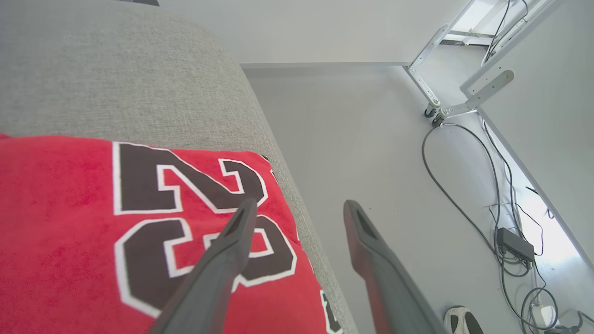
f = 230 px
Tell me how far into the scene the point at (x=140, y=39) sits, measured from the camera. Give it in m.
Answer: That's 0.234 m.
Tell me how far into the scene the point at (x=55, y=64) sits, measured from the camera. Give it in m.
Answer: That's 0.191 m.
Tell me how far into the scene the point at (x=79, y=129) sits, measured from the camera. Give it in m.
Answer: That's 0.175 m.
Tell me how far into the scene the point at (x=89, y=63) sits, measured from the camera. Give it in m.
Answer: That's 0.206 m.
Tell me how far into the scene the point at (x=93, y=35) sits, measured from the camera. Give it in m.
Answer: That's 0.219 m.
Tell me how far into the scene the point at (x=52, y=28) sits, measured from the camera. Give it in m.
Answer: That's 0.203 m.
